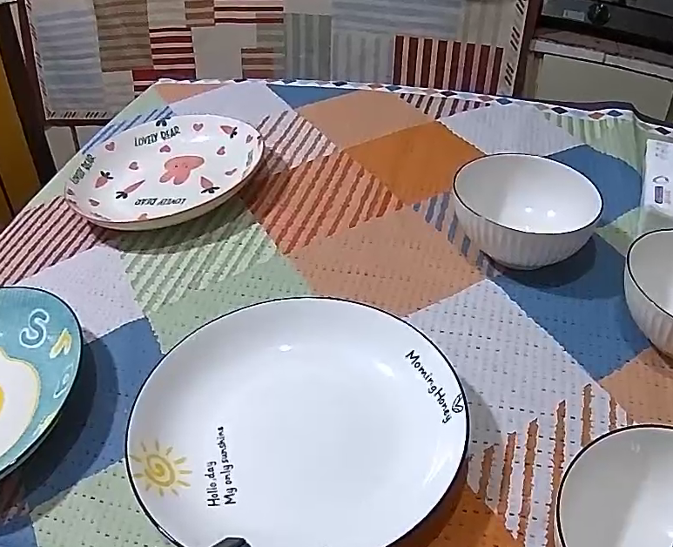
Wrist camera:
How far is point [343, 484] located from the white plate located at [313, 429]? Answer: 0.044 m.
Where along the depth axis is the white plate located at [313, 429], counting from the camera? Answer: 0.393 m.
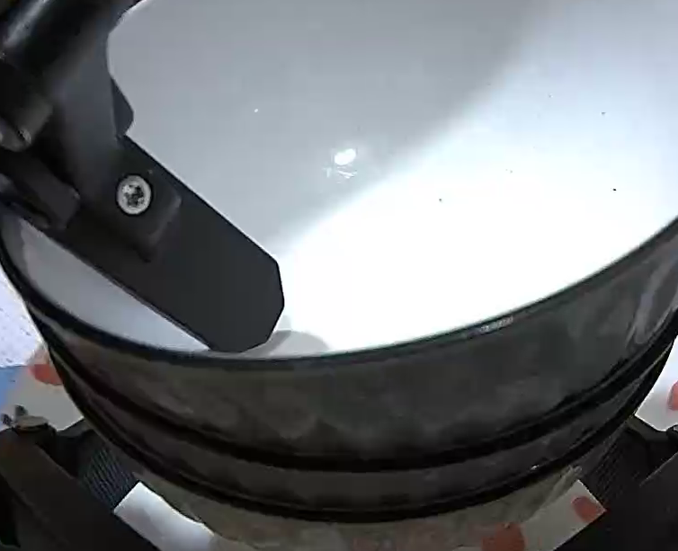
How far is point [404, 102] located from point [368, 248]? Answer: 0.034 m.
Where along the depth axis is point [368, 248], counting from the camera? Answer: 0.138 m.
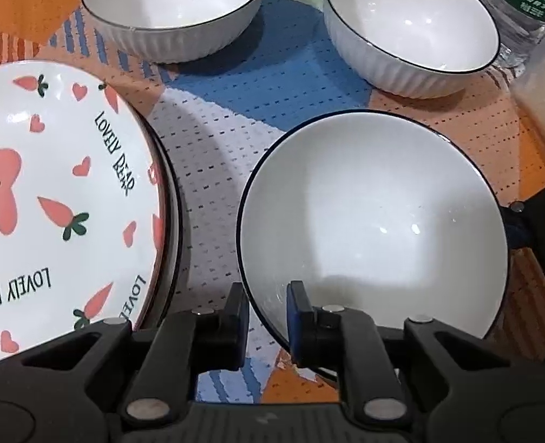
How far is the black-rimmed white bowl located at [373, 221] located from the patchwork tablecloth located at [216, 167]? Answer: 0.094 m.
Where along the depth axis is point [404, 210], counting from the camera? Answer: 0.196 m.
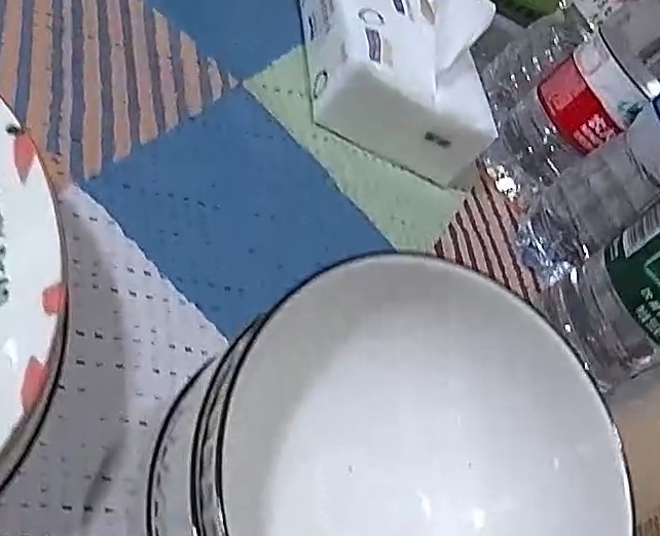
How far is point [141, 156] located from the tissue box located at [397, 59]? Answer: 0.146 m.
Where along the depth axis is point [613, 275], counting from the camera? Answer: 0.361 m.
